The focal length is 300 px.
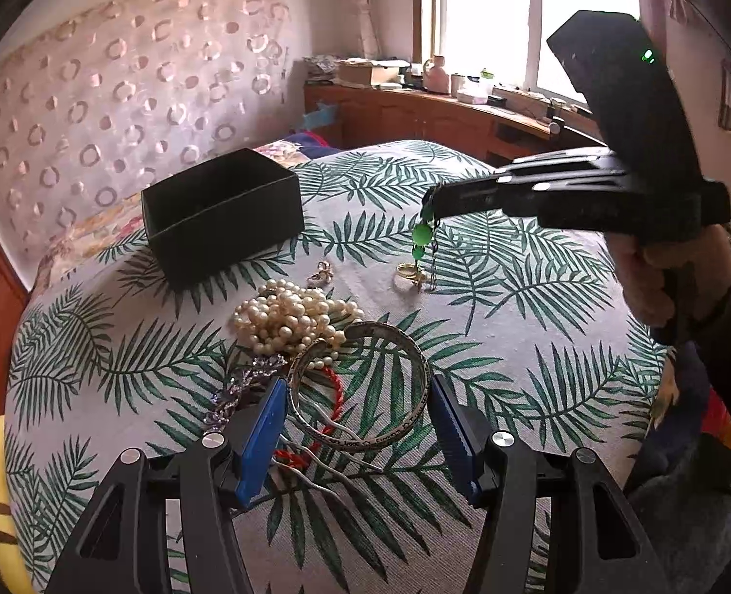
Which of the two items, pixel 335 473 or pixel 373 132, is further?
pixel 373 132

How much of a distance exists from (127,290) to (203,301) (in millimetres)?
97

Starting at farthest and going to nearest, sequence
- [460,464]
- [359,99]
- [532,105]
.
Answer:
[359,99] > [532,105] > [460,464]

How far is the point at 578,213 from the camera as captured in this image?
84mm

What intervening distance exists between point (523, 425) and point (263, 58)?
2280 millimetres

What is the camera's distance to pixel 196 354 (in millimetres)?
169

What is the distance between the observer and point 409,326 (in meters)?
0.189

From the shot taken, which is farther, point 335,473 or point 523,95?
point 523,95

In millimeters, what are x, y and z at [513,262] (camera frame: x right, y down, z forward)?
(129, -31, 237)

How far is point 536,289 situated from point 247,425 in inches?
8.88

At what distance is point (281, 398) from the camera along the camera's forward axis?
0.105 m

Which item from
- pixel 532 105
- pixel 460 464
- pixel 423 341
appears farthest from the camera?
pixel 532 105

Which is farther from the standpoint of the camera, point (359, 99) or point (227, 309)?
point (359, 99)

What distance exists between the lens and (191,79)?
1265 millimetres

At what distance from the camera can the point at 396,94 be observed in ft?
4.368

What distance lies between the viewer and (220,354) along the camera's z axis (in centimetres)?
17.0

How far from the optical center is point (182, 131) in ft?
4.759

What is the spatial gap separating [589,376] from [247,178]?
365mm

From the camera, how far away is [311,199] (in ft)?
0.990

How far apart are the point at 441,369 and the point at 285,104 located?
7.409 ft

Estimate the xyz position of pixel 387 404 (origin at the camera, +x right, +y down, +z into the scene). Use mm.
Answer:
(12, 57, 151)

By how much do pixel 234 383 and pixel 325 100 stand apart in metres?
2.123

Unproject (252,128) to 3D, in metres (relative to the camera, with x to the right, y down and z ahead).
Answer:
(-0.783, -1.190, 1.750)
